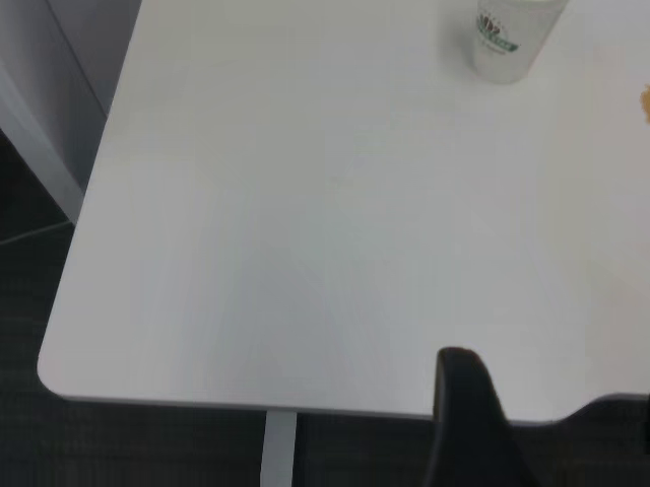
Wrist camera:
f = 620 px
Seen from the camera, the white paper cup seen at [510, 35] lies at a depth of 57 cm.
